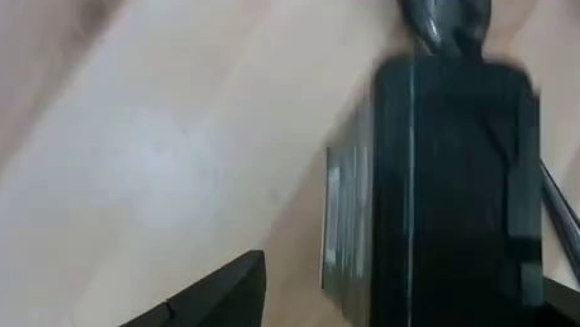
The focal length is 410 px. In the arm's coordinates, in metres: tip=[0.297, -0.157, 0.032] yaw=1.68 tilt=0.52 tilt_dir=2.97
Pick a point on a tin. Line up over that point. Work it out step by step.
Tin: at (446, 205)
Going straight down, the gripper lands at: (372, 268)
Error right in the picture: about 0.001 m
Error up in the picture: about 0.012 m
Picture right, in the arm's axes = (cos(yaw), sin(yaw)) = (cos(1.68), sin(1.68)) = (-0.109, 0.994)
Picture up, in the arm's axes = (-sin(yaw), cos(yaw)) = (-0.994, -0.109)
Move = error right * picture right + error up * picture up = 0.001 * (-0.109, 0.994) + 0.012 * (-0.994, -0.109) = (-0.012, 0.000) m
New position = tip + move = (0.297, -0.157) + (-0.012, 0.000) = (0.285, -0.157) m
Distance to move = sqrt((-0.012)^2 + 0.000^2) = 0.012 m
Lined up before the move (within 0.02 m)? 0.012 < 0.02, so yes
